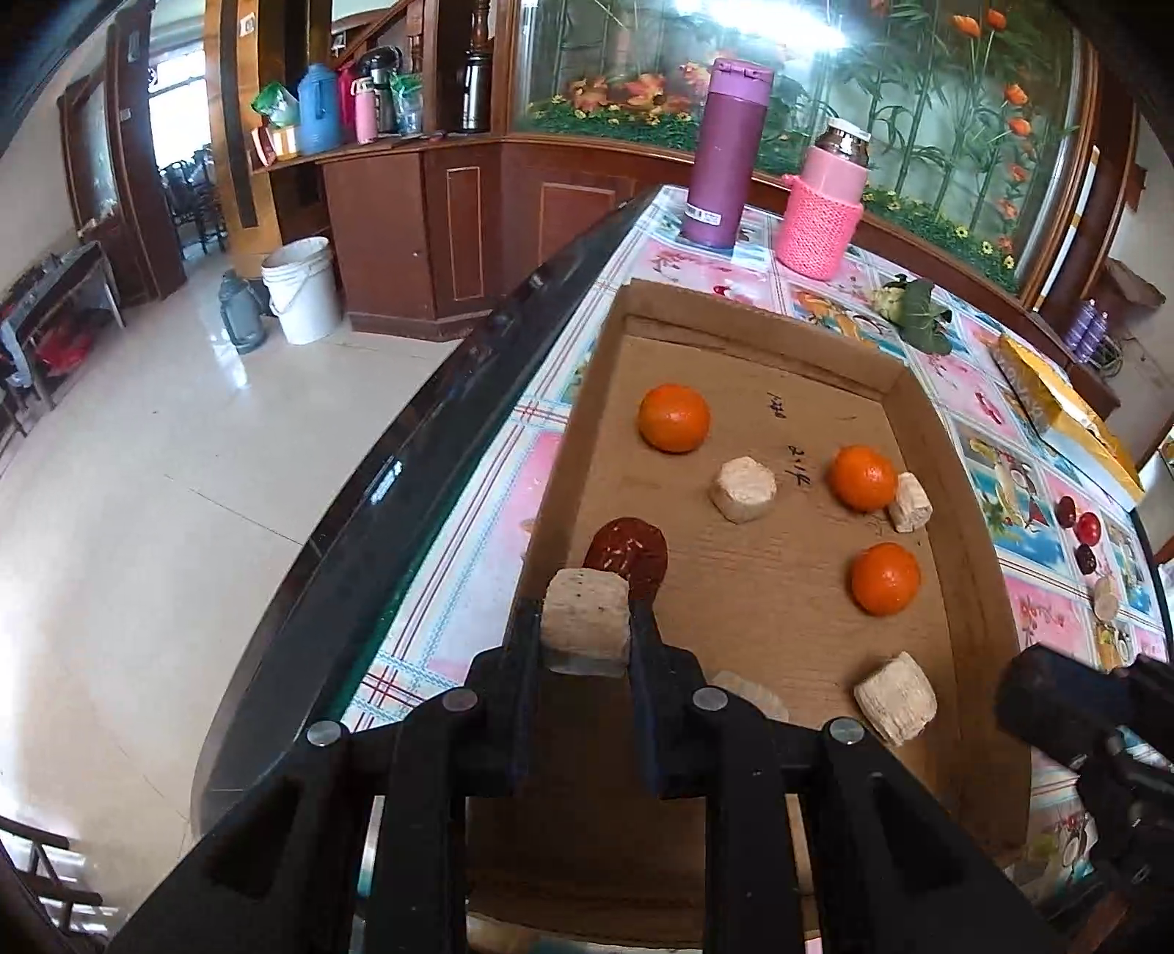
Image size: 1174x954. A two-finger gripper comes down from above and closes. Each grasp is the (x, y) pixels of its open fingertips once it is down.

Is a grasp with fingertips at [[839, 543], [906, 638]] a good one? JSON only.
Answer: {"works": true}

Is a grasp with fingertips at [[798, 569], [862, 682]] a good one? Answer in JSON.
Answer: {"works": false, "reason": "misses"}

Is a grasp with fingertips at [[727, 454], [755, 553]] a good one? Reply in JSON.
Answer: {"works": true}

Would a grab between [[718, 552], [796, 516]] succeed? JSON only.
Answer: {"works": false, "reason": "slips"}

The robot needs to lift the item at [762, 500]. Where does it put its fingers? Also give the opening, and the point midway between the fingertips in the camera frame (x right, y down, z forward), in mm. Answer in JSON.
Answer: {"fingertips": [[690, 473], [784, 527]], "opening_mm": 48, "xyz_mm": [67, 3, 191]}

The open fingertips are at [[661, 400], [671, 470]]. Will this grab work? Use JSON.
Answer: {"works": true}

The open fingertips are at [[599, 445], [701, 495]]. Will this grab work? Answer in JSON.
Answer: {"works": false, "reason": "misses"}

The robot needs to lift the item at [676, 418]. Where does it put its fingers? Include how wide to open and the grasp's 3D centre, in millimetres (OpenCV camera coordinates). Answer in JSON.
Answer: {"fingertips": [[623, 410], [719, 451]], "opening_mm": 50, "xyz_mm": [41, -31, 212]}

